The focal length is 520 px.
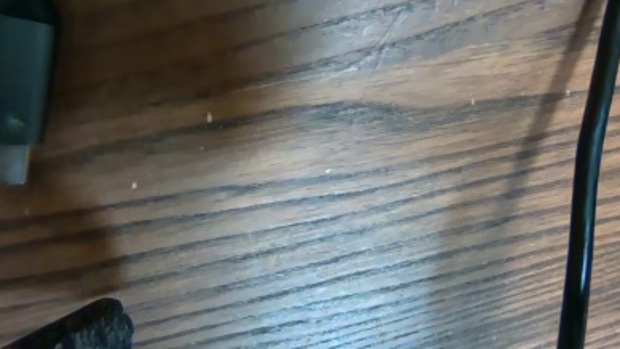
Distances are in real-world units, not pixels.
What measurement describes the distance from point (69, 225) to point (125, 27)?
40 millimetres

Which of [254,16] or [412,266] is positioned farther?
[412,266]

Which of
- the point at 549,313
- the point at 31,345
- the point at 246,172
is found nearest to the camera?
the point at 31,345

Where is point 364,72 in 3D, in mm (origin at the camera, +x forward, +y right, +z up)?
(104, 11, 21)

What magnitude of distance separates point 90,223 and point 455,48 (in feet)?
0.265

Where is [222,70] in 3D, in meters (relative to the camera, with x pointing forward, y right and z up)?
(0.100, -0.016, 0.020)

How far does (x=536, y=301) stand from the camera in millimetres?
133

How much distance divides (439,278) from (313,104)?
0.177ft

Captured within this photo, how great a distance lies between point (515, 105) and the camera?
111 mm

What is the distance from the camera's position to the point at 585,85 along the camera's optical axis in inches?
4.40

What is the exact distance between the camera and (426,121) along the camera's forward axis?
0.110m

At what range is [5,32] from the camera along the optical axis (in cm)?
8.6

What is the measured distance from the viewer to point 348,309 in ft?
0.408

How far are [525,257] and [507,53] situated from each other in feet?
0.175

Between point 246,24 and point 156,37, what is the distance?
0.016 m

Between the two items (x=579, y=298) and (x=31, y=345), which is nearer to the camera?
(x=31, y=345)

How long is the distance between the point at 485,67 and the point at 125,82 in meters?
0.071

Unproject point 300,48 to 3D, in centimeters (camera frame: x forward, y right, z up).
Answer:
(10.1, -0.2, 2.4)

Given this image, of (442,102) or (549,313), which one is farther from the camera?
(549,313)

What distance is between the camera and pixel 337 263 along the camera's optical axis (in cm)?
11.9

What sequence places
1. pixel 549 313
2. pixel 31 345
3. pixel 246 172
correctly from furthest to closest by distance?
pixel 549 313 > pixel 246 172 > pixel 31 345

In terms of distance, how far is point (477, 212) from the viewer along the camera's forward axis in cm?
12.0

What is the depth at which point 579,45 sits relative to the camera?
108 millimetres
